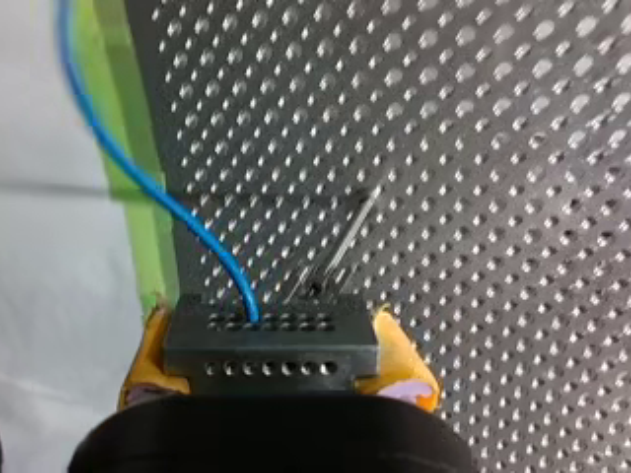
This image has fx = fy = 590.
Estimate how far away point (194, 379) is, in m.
0.113
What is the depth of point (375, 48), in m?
0.349
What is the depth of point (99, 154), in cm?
45.6
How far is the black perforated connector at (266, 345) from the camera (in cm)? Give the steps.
Actual span ~ 4.0 cm
Edge pixels: (164, 345), (377, 345)
Span in pixels = 377 - 164 = 213 px
Distance = focal length * actual span / span in pixels = 590 * 4.0 / 213 = 11.1 cm
